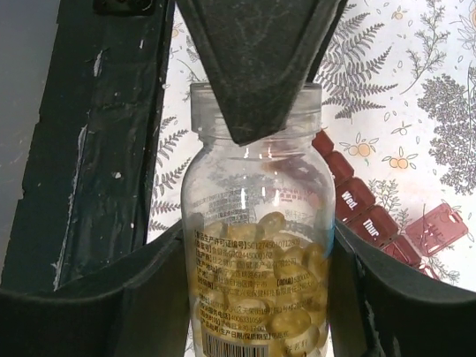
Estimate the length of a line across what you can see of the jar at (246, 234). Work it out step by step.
Physical span ≈ 4.7 cm
Edges: (185, 234), (333, 234)
Span in pixels = 333 − 185 = 148 px
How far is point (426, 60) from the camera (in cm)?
34.2
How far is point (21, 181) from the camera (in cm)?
33.6
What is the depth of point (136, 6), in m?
0.38
